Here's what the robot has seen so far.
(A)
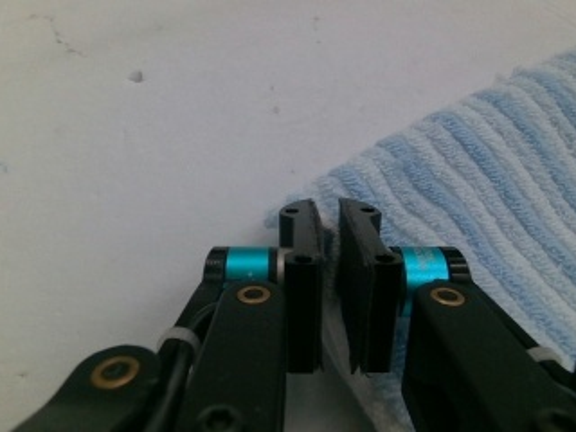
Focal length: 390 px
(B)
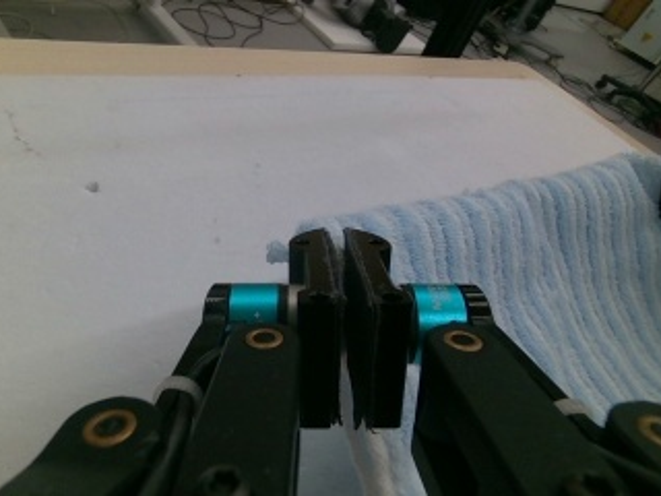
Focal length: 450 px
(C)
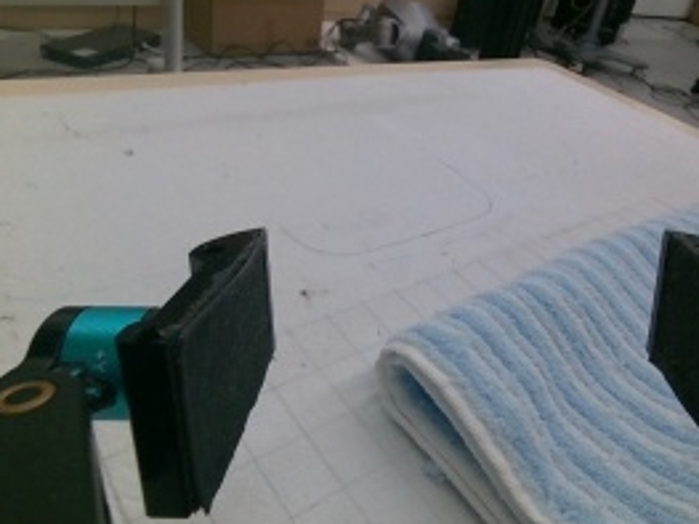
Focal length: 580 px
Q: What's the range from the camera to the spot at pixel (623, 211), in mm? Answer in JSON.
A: {"value_mm": 388}
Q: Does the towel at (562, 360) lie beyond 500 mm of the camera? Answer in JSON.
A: {"value": false}
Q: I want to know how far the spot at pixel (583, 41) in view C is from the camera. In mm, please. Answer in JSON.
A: {"value_mm": 3244}
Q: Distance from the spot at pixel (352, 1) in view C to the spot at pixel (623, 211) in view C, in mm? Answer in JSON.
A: {"value_mm": 2657}
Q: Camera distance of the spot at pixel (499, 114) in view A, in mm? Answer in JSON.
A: {"value_mm": 110}
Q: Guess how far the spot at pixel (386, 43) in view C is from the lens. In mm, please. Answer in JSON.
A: {"value_mm": 2479}
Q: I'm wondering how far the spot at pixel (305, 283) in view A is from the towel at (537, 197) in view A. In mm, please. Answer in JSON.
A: {"value_mm": 73}
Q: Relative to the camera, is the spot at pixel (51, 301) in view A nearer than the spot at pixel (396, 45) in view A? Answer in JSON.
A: {"value": true}
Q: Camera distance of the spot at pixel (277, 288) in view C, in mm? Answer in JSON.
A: {"value_mm": 267}
